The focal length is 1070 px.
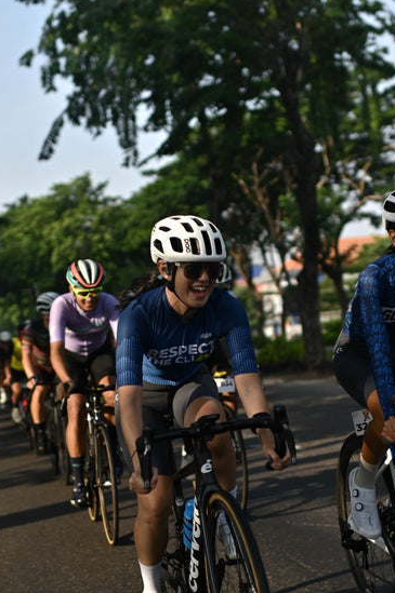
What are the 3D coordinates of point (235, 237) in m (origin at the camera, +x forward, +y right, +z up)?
(39.18, 1.38, 2.15)

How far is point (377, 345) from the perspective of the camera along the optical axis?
454cm

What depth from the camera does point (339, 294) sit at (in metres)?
34.1

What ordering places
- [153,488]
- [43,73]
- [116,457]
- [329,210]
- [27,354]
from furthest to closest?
[329,210]
[43,73]
[27,354]
[116,457]
[153,488]

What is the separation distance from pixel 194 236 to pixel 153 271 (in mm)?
1253

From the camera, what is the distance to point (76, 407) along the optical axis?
8.56m

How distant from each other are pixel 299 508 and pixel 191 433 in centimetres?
446

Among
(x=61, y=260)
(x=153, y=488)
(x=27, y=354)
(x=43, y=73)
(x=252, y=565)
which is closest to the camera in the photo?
(x=252, y=565)

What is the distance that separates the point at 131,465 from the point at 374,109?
27.4 m

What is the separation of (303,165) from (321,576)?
20.3 metres

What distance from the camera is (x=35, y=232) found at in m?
51.3

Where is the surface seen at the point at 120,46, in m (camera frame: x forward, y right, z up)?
(22.82, -1.59, 5.19)

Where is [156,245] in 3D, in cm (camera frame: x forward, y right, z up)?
(441, -17, 21)

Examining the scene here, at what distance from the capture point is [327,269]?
31.8m

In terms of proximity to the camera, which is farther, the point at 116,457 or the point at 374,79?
the point at 374,79

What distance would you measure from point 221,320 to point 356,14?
20.3 meters

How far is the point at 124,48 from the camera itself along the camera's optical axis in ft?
75.0

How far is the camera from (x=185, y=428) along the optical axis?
4.15 m

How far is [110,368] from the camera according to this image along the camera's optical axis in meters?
8.57

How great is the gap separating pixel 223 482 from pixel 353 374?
0.92m

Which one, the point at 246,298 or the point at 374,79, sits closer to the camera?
the point at 374,79

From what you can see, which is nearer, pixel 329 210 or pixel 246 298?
pixel 329 210

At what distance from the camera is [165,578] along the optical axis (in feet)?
15.5
